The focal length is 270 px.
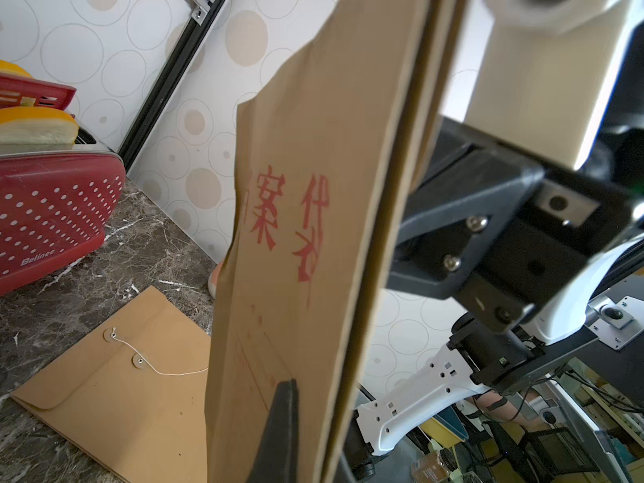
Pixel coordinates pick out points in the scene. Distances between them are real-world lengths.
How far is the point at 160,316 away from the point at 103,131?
17.82 inches

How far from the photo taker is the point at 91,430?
29.7cm

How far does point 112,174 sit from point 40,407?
0.280 m

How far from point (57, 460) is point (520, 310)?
0.438 m

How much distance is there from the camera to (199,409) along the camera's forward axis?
41.3cm

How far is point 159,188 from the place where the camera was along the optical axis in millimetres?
726

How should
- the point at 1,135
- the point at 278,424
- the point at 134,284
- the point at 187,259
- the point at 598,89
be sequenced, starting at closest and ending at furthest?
the point at 278,424 → the point at 598,89 → the point at 1,135 → the point at 134,284 → the point at 187,259

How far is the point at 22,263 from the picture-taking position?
0.309 meters

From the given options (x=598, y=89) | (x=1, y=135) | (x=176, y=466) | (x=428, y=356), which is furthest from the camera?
(x=428, y=356)

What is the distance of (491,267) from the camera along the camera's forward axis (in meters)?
0.133

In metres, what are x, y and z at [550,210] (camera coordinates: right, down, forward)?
(0.090, -0.012, 0.117)

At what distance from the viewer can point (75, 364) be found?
32.4cm

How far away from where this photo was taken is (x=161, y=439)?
0.348m

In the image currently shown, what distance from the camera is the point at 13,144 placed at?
24.3cm

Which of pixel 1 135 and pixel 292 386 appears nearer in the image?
pixel 292 386

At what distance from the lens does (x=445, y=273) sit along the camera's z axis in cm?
12.8

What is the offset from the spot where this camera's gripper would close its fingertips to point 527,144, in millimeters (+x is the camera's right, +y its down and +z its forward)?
(97, -90, 31)

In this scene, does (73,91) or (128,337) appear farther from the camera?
(128,337)

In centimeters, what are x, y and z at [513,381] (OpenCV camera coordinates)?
(24.5, 17.0, 37.5)

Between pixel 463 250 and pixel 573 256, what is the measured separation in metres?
0.036

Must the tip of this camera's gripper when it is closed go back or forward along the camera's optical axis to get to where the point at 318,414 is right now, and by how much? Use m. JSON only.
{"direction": "back", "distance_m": 0.026}

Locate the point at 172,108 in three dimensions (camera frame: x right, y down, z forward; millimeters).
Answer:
(-388, -322, 666)

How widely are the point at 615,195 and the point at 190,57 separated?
775mm

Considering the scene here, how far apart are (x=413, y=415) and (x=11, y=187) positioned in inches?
22.82

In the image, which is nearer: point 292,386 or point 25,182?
point 292,386

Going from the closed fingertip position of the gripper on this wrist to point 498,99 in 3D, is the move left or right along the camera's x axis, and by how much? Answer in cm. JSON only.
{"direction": "right", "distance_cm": 8.6}

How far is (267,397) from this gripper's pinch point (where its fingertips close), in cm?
1.2
